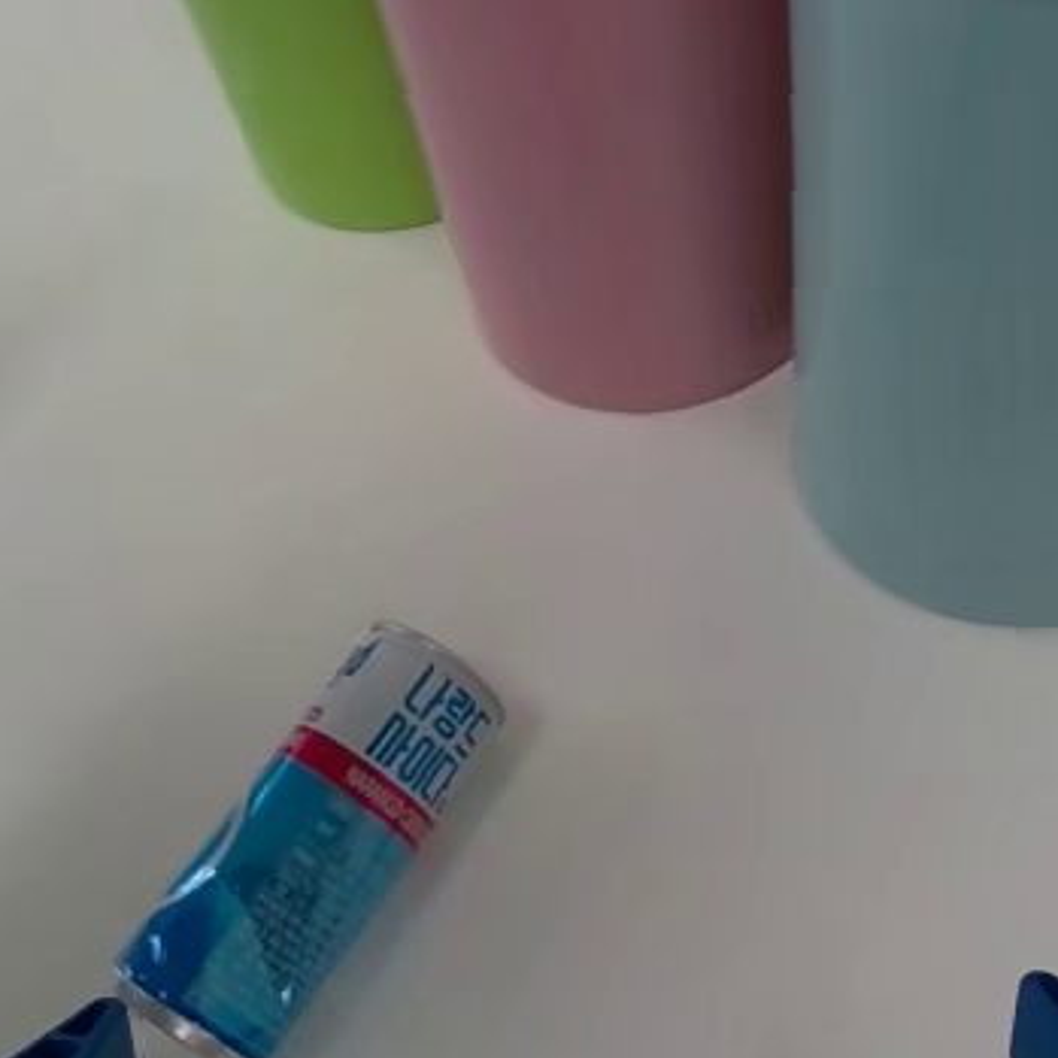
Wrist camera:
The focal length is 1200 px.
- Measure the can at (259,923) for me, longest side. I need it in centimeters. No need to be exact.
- 13 cm
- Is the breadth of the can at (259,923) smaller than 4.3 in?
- Yep
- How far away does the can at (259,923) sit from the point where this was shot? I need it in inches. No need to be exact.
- 13 in
